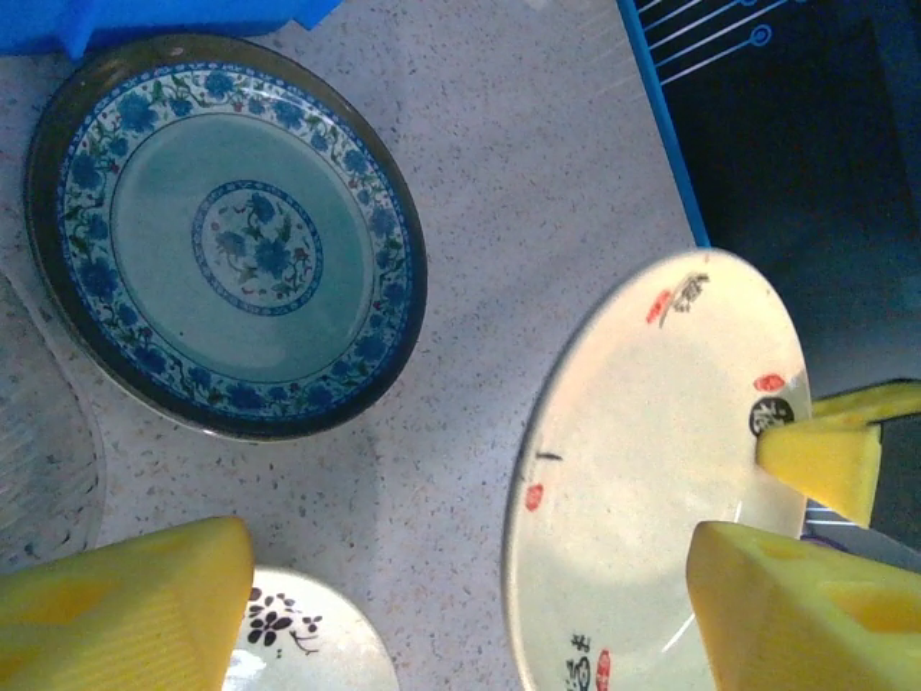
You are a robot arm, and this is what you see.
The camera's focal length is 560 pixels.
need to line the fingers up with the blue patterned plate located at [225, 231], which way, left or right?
left
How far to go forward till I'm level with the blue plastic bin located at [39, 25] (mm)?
about 115 mm
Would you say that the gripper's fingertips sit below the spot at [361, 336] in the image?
yes
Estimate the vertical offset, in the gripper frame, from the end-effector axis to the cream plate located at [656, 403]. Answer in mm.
down: 26 mm
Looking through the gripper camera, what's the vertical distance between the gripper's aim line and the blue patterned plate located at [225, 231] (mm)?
up: 16 mm
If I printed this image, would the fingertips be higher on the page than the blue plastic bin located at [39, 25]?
no
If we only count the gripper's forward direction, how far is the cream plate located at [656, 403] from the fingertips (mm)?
about 86 mm
